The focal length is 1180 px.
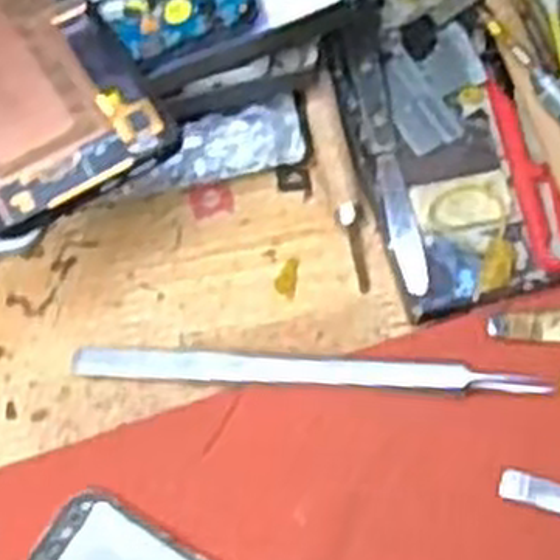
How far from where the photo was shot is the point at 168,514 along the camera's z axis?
38.3cm

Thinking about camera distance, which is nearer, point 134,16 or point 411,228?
point 134,16

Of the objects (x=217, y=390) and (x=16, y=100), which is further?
(x=217, y=390)

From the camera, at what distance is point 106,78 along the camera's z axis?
1.167 ft

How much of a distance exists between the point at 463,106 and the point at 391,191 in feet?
0.147

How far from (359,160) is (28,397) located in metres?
0.141

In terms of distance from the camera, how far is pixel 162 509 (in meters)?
0.384

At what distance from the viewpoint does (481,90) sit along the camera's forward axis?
1.418 ft

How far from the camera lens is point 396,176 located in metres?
0.421

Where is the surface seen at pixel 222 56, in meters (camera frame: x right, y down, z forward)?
(-0.018, -0.071, 0.374)

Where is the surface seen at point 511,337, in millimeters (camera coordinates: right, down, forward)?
(78, 19, 402)

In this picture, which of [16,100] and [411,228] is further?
[411,228]

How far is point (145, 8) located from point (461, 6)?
0.415 ft

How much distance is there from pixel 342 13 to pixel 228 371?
12.5cm

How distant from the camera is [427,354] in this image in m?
0.401

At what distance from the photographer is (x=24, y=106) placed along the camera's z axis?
1.164 ft

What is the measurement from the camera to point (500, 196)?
420mm

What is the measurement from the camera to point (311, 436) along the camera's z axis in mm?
395

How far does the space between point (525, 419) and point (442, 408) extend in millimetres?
27

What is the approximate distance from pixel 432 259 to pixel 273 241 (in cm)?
5.6

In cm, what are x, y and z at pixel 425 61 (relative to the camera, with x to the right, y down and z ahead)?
(5.4, -8.1, 43.6)
